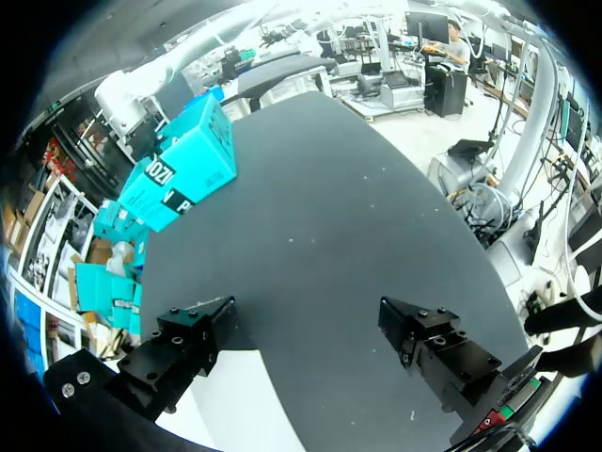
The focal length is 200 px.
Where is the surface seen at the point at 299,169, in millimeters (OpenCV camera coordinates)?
(-17, -130, 396)

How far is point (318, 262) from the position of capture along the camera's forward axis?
28.1 centimetres

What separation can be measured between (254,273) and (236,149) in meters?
0.398

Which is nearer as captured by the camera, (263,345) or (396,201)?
(263,345)

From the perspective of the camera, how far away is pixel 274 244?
0.316m

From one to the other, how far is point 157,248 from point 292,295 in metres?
0.393

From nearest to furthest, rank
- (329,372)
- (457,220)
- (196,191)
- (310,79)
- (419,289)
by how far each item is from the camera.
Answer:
(329,372)
(419,289)
(457,220)
(196,191)
(310,79)

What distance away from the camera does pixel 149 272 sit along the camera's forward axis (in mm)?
371

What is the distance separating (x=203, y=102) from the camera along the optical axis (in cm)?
53.1

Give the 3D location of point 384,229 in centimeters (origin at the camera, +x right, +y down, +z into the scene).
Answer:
(11.3, -0.4, 28.0)

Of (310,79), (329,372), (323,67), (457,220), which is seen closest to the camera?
(329,372)

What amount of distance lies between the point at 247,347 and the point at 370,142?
0.448 meters

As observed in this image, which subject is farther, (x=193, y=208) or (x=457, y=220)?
(x=193, y=208)

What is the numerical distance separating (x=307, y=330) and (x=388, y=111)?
2.044 meters

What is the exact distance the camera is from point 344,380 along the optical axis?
18.9 centimetres

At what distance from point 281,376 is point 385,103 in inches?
88.24

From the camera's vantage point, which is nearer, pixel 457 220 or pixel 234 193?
pixel 457 220

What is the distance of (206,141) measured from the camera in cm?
33.1

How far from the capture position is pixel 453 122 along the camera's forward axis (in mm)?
1437

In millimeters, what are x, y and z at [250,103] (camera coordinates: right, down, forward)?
(-392, -885, 1116)

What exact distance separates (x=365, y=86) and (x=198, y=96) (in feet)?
5.812

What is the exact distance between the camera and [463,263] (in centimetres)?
21.9

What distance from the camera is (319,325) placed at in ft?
0.770
